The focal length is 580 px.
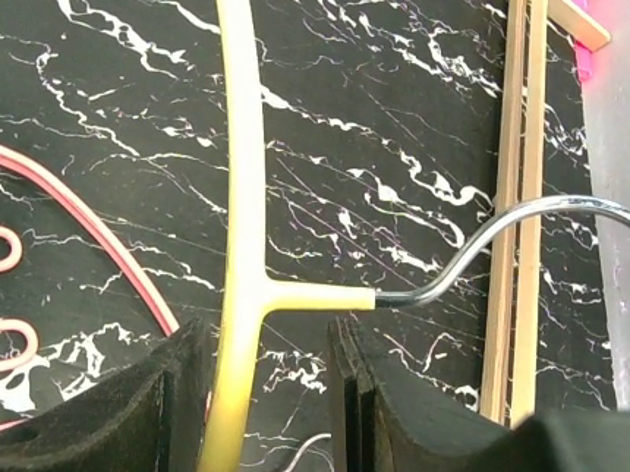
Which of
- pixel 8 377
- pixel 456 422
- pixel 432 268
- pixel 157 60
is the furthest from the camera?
pixel 432 268

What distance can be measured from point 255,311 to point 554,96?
1.923 feet

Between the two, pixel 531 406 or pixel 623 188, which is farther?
pixel 623 188

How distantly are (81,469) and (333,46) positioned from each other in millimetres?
436

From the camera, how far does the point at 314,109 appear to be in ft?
1.395

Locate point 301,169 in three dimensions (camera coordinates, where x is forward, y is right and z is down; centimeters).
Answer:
(39.9, -1.0, -4.6)

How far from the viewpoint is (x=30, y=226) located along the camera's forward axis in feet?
0.960

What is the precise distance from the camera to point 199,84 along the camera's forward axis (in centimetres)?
37.9

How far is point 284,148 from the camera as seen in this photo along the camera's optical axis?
39.8 cm

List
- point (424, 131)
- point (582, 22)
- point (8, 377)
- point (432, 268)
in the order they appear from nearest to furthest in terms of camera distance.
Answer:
point (8, 377)
point (432, 268)
point (424, 131)
point (582, 22)

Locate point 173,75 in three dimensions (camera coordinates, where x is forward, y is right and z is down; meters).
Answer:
(0.371, -0.091, -0.103)

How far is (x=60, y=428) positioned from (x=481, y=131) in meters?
0.501

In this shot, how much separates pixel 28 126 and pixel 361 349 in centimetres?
27.0

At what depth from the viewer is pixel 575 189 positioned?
572 millimetres

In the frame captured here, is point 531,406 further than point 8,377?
Yes

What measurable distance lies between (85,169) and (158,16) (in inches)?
4.98

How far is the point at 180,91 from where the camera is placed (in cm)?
37.0

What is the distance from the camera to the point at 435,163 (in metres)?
0.475

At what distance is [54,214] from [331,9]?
0.939ft

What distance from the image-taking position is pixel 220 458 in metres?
0.108

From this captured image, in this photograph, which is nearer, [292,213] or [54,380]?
[54,380]

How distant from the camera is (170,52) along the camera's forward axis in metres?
0.376

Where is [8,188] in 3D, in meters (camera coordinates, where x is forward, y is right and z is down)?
(0.293, -0.159, -0.025)
